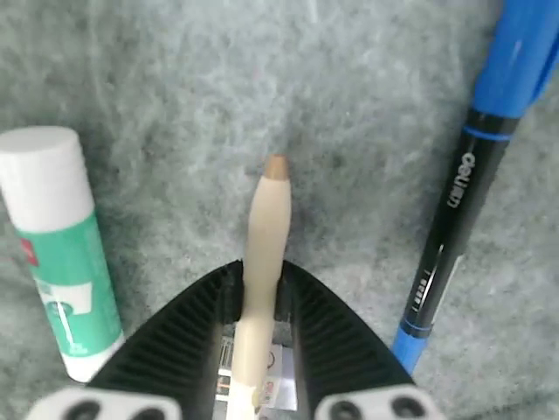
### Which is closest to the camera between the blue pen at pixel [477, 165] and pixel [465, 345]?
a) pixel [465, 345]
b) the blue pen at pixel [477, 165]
b

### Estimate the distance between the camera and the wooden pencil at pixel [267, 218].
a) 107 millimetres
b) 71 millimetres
a

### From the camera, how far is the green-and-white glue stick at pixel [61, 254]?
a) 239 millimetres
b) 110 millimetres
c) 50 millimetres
b

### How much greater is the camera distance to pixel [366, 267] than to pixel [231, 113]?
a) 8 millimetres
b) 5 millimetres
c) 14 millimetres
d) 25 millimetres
d

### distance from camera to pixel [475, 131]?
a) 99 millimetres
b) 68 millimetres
a

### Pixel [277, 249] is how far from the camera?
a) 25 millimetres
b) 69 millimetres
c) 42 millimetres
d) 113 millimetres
d

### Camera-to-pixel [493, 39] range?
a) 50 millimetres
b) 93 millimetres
b

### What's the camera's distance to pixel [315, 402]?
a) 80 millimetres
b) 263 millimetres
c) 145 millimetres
a

